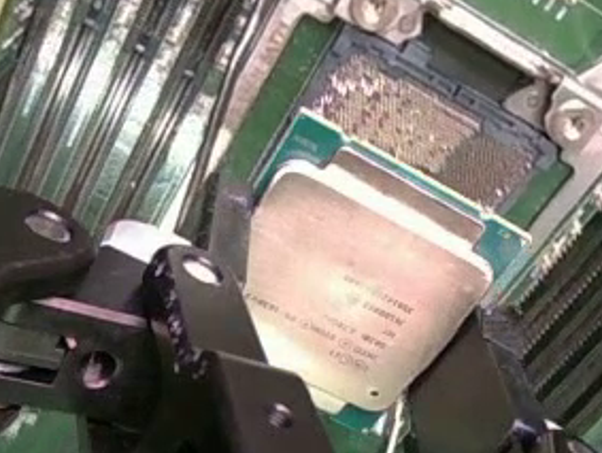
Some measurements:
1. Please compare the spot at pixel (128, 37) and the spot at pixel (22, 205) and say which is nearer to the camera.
The spot at pixel (22, 205).
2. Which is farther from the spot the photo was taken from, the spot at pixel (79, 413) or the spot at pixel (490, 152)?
The spot at pixel (490, 152).
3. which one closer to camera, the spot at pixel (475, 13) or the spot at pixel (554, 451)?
The spot at pixel (554, 451).
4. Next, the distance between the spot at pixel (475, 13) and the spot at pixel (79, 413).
0.11 metres.
